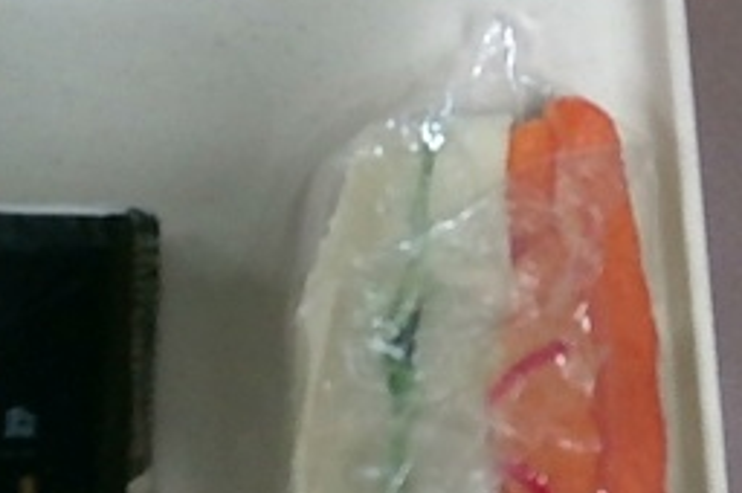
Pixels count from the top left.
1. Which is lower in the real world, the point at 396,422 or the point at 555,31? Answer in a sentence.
The point at 555,31 is lower.
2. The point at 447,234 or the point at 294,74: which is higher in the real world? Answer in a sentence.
It's the point at 447,234.
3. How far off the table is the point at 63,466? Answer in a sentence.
It's 2.7 centimetres up.
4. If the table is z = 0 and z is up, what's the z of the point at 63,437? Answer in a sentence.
Its height is 2.7 centimetres.
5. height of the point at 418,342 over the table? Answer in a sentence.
It's 3.7 centimetres up.
